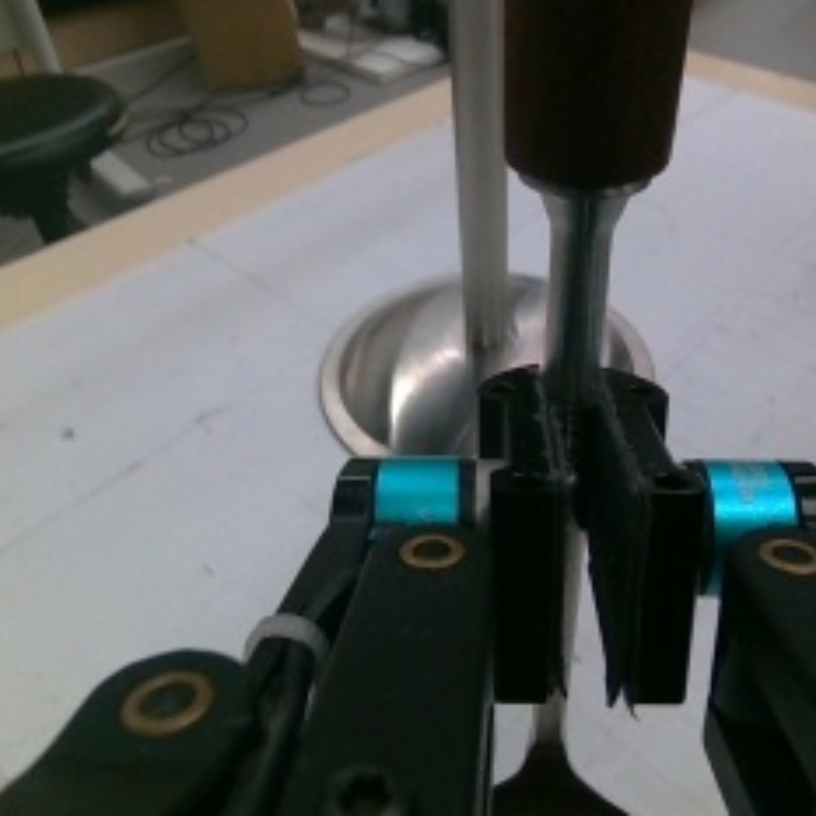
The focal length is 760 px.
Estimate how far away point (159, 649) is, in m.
0.245
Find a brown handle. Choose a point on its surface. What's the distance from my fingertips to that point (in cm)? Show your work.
Where the fingertips would meet: pixel (555, 446), depth ~ 11.4 cm
Brown handle: pixel (597, 26), depth ~ 7.8 cm
Forward = object depth - fingertip depth = 7.8 - 11.4 = -3.6 cm
Right of the fingertips ~ 0.1 cm
Down from the fingertips ~ -4.5 cm
Distance = sqrt(forward**2 + right**2 + down**2) = sqrt((-3.6)**2 + 0.1**2 + (-4.5)**2) = 5.8 cm
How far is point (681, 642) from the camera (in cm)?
7.9
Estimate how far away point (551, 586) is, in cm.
8.0
